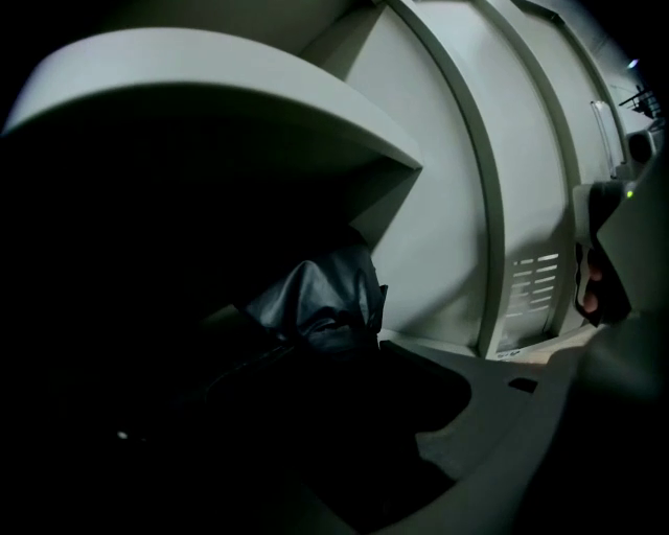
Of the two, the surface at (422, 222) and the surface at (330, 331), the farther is the surface at (422, 222).
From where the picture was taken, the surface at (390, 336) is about 20 cm away.
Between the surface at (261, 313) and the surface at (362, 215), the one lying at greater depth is the surface at (362, 215).
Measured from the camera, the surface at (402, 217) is 15 cm away.
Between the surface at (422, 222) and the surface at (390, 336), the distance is 15 cm.
